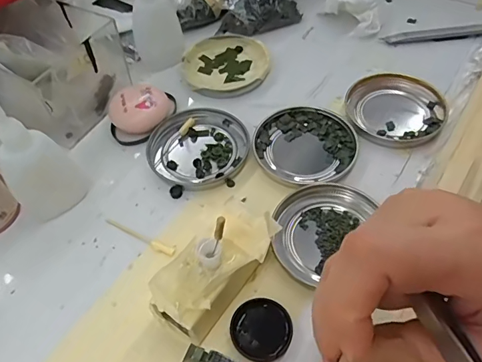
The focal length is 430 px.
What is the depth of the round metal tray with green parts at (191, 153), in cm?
34.5
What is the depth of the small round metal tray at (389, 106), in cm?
35.6
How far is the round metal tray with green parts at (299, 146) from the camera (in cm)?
33.9
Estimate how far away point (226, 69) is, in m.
0.396
